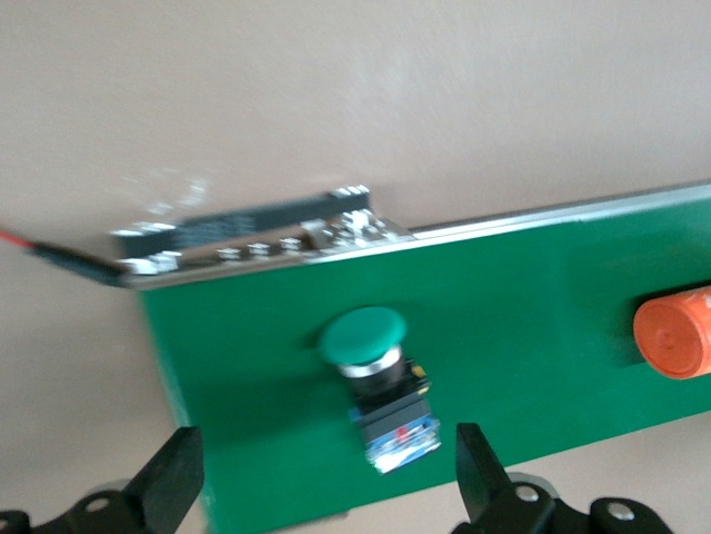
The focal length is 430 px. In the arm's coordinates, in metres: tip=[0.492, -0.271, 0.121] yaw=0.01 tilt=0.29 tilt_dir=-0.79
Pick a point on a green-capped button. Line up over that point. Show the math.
Green-capped button: at (367, 333)
Spot straight below the gripper: (315, 363)
Error right in the picture ≈ 0.026 m
Error up in the picture ≈ 0.017 m
Picture right, in the arm's axes = (cos(yaw), sin(yaw)) = (cos(0.01), sin(0.01)) = (1.000, 0.010)
Picture up, in the arm's axes = (-sin(yaw), cos(yaw)) = (-0.010, 1.000)
Move = error right × picture right + error up × picture up = 0.026 × (1.000, 0.010) + 0.017 × (-0.010, 1.000) = (0.026, 0.017) m
Goal = tip + move = (0.492, -0.271) + (0.026, 0.017) = (0.518, -0.254) m
Length of the move = √(0.026² + 0.017²) = 0.031 m
Lined up before moving (within 0.02 m)? 0.031 ≥ 0.02, so no
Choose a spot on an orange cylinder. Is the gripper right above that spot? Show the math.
Orange cylinder: at (672, 325)
Spot straight below the gripper: (315, 363)
Error right in the picture ≈ 0.196 m
Error up in the picture ≈ 0.007 m
Picture right, in the arm's axes = (cos(yaw), sin(yaw)) = (cos(0.01), sin(0.01)) = (1.000, 0.010)
Picture up, in the arm's axes = (-sin(yaw), cos(yaw)) = (-0.010, 1.000)
Move = error right × picture right + error up × picture up = 0.196 × (1.000, 0.010) + 0.007 × (-0.010, 1.000) = (0.196, 0.009) m
Goal = tip + move = (0.492, -0.271) + (0.196, 0.009) = (0.688, -0.262) m
Length of the move = √(0.196² + 0.009²) = 0.196 m
Lined up (within 0.02 m)? 0.196 ≥ 0.02, so no
